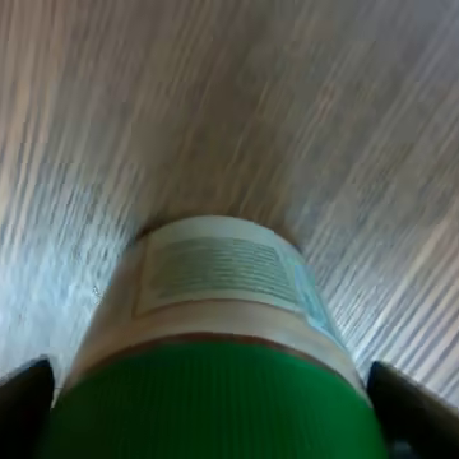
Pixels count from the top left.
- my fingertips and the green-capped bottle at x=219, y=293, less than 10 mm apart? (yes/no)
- No.
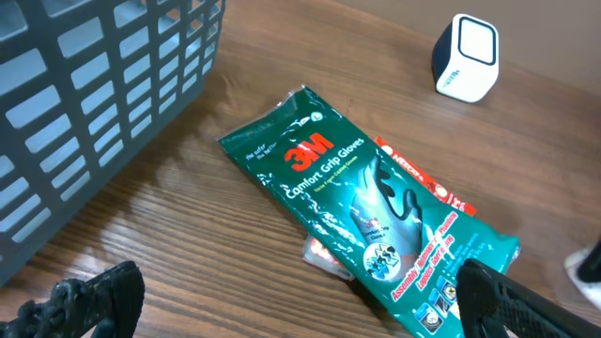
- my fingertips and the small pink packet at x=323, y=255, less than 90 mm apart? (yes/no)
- No.
